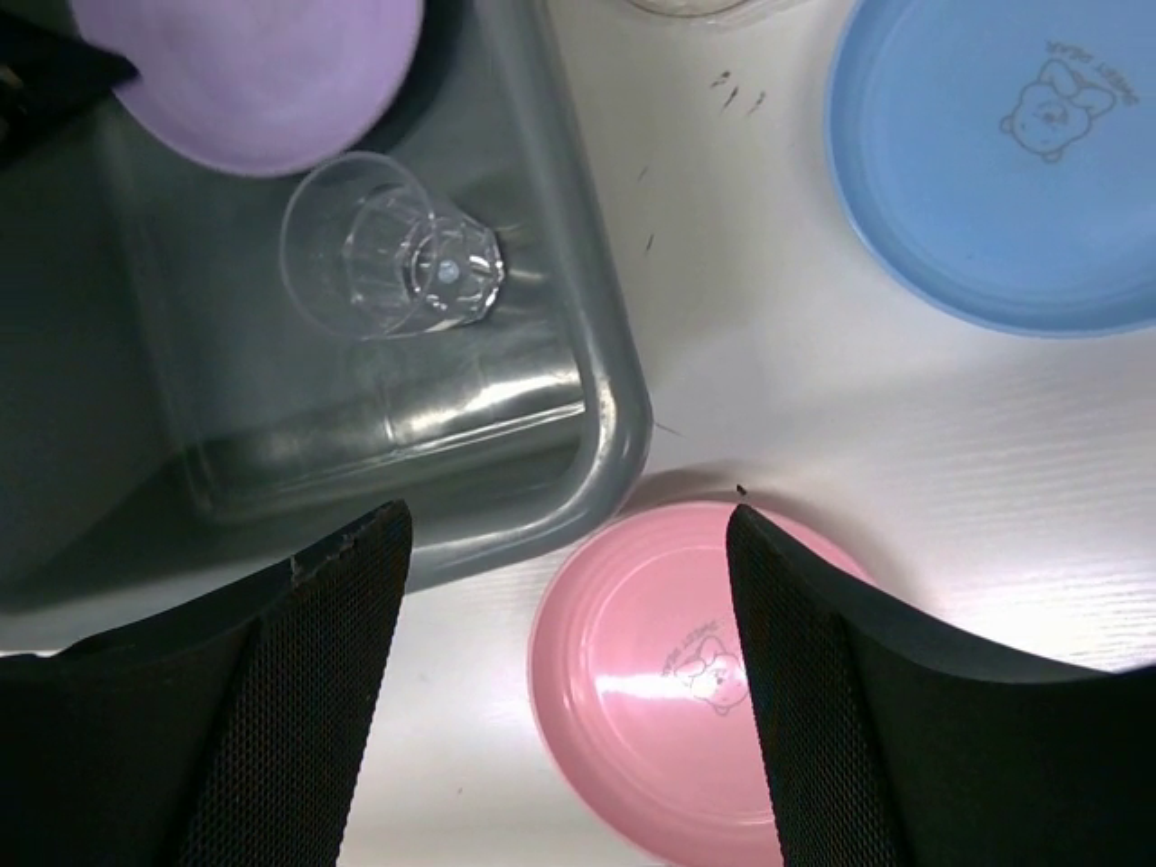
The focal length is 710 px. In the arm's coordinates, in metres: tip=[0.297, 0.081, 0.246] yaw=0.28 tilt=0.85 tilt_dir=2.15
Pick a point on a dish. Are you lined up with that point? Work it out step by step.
Dish: pixel (994, 121)
Spot straight below the gripper: (729, 434)
Error right in the picture ~ 0.118 m
Error up in the picture ~ 0.145 m
Picture right, in the arm's axes = (cos(yaw), sin(yaw)) = (cos(0.28), sin(0.28)) = (0.961, 0.276)
Picture up, in the arm's axes = (-sin(yaw), cos(yaw)) = (-0.276, 0.961)
Move = error right * picture right + error up * picture up = 0.118 * (0.961, 0.276) + 0.145 * (-0.276, 0.961) = (0.073, 0.172) m
New position = tip + move = (0.297, 0.081) + (0.073, 0.172) = (0.370, 0.253) m
Distance to move = sqrt(0.073**2 + 0.172**2) = 0.187 m
Lined up (within 0.02 m)? 0.187 >= 0.02, so no
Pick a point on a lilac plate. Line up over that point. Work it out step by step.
Lilac plate: pixel (259, 89)
Spot straight below the gripper: (729, 434)
Error right in the picture ~ -0.266 m
Error up in the picture ~ 0.196 m
Picture right, in the arm's axes = (cos(yaw), sin(yaw)) = (cos(0.28), sin(0.28)) = (0.961, 0.276)
Picture up, in the arm's axes = (-sin(yaw), cos(yaw)) = (-0.276, 0.961)
Move = error right * picture right + error up * picture up = -0.266 * (0.961, 0.276) + 0.196 * (-0.276, 0.961) = (-0.310, 0.115) m
New position = tip + move = (0.297, 0.081) + (-0.310, 0.115) = (-0.013, 0.196) m
Distance to move = sqrt((-0.310)**2 + 0.115**2) = 0.331 m
Lined up before the move (within 0.02 m)? 0.331 >= 0.02, so no
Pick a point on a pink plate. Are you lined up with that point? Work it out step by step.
Pink plate: pixel (640, 696)
Spot straight below the gripper: (729, 434)
Error right in the picture ~ -0.046 m
Error up in the picture ~ -0.146 m
Picture right, in the arm's axes = (cos(yaw), sin(yaw)) = (cos(0.28), sin(0.28)) = (0.961, 0.276)
Picture up, in the arm's axes = (-sin(yaw), cos(yaw)) = (-0.276, 0.961)
Move = error right * picture right + error up * picture up = -0.046 * (0.961, 0.276) + (-0.146) * (-0.276, 0.961) = (-0.004, -0.153) m
New position = tip + move = (0.297, 0.081) + (-0.004, -0.153) = (0.293, -0.072) m
Distance to move = sqrt((-0.004)**2 + (-0.153)**2) = 0.153 m
Lined up (within 0.02 m)? 0.153 >= 0.02, so no
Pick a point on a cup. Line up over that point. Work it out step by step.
Cup: pixel (383, 261)
Spot straight below the gripper: (729, 434)
Error right in the picture ~ -0.199 m
Error up in the picture ~ 0.098 m
Picture right, in the arm's axes = (cos(yaw), sin(yaw)) = (cos(0.28), sin(0.28)) = (0.961, 0.276)
Picture up, in the arm's axes = (-sin(yaw), cos(yaw)) = (-0.276, 0.961)
Move = error right * picture right + error up * picture up = -0.199 * (0.961, 0.276) + 0.098 * (-0.276, 0.961) = (-0.218, 0.039) m
New position = tip + move = (0.297, 0.081) + (-0.218, 0.039) = (0.079, 0.120) m
Distance to move = sqrt((-0.218)**2 + 0.039**2) = 0.221 m
Lined up before the move (within 0.02 m)? 0.221 >= 0.02, so no
